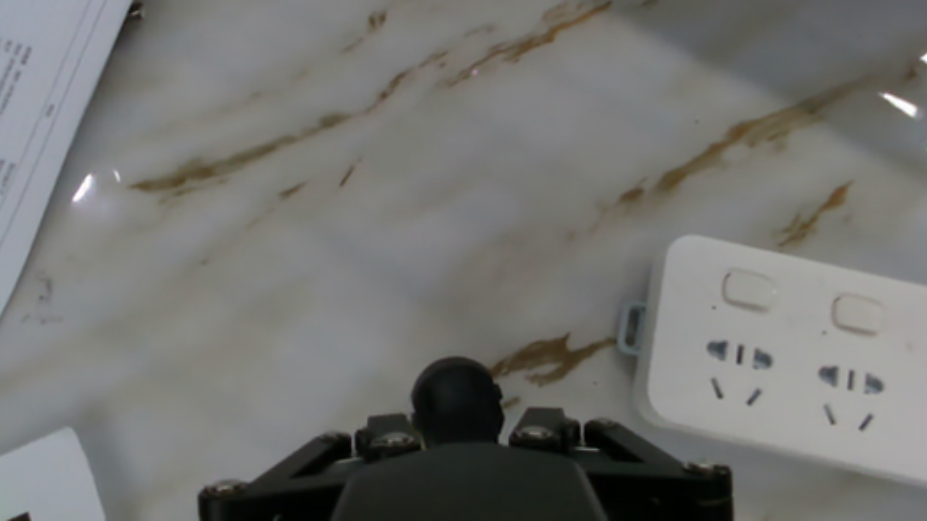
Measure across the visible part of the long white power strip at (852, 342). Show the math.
Physical size ≈ 7.4 cm
Edges: (826, 461), (868, 273)
Size in the image = √((868 − 826)² + (461 − 273)²) = 193 px
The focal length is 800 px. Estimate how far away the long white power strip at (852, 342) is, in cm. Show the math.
Distance = focal length × physical size / size in the image = 800 × 7.4 / 193 = 30.7 cm
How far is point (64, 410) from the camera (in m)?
0.317
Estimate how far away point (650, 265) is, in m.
0.339
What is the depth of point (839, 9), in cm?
37.5
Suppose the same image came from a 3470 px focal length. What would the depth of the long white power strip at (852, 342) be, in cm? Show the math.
Distance = focal length × physical size / size in the image = 3470 × 7.4 / 193 = 133.0 cm
